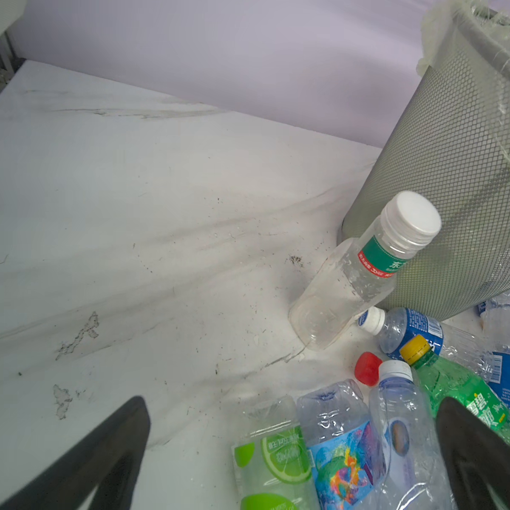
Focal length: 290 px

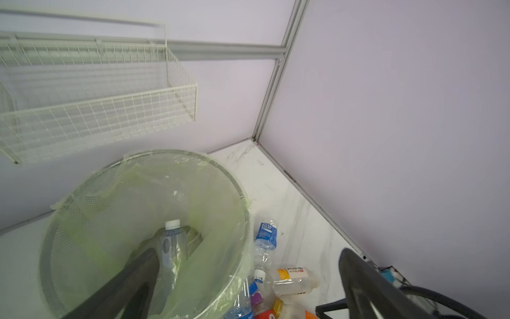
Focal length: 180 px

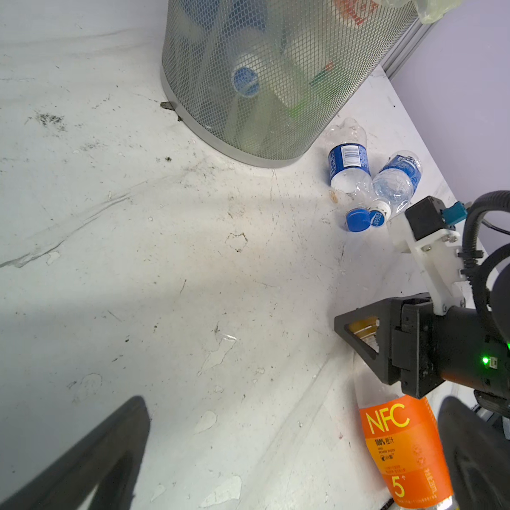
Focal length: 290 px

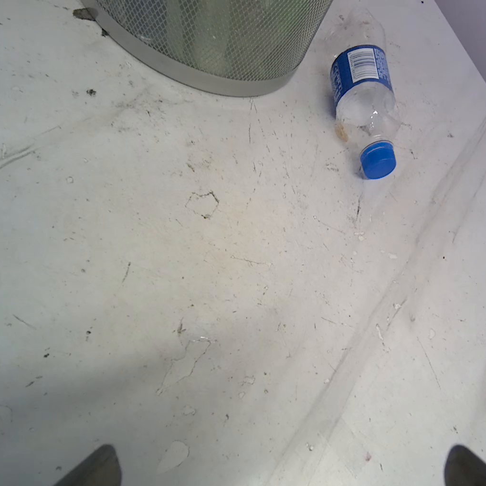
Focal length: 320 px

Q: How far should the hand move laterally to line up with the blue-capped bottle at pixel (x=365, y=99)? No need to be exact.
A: Right 8 cm
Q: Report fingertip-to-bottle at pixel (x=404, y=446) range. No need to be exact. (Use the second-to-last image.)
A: 20 cm
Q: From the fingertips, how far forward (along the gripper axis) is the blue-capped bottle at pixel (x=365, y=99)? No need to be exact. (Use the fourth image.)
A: 27 cm
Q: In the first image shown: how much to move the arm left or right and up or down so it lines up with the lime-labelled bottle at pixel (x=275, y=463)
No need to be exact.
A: Left 1 cm and down 15 cm
